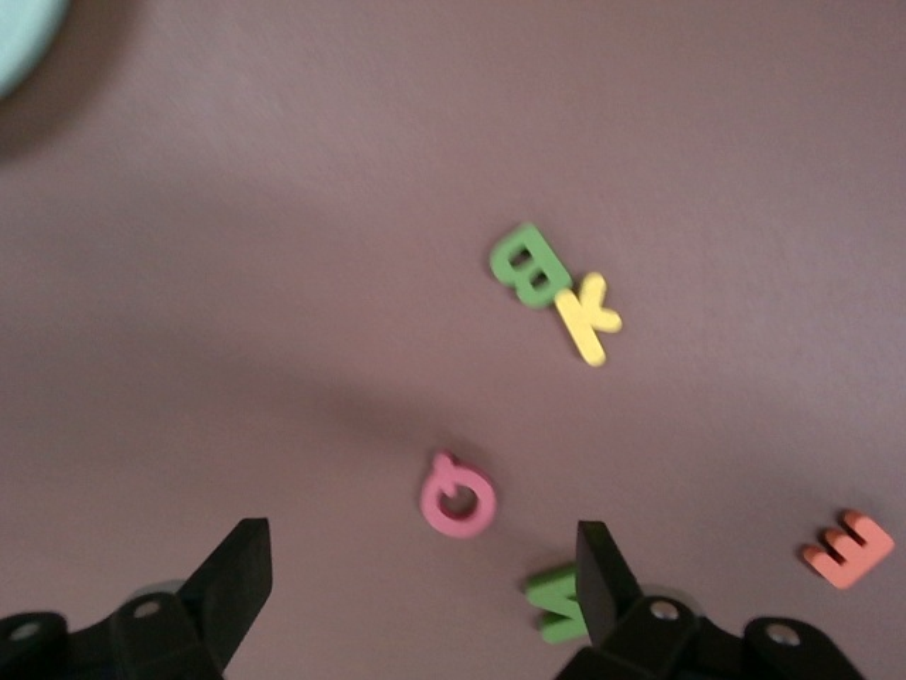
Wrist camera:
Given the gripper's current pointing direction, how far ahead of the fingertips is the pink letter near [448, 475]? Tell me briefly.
0.08 meters forward.
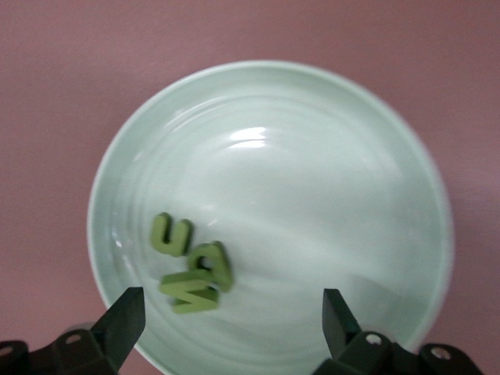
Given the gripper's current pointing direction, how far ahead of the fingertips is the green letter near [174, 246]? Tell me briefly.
0.03 meters forward.
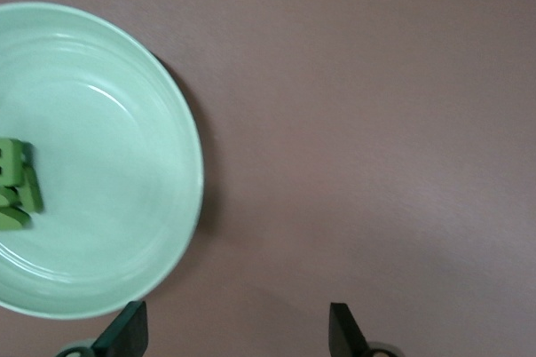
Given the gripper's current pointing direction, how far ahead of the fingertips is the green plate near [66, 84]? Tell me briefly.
0.08 meters forward.
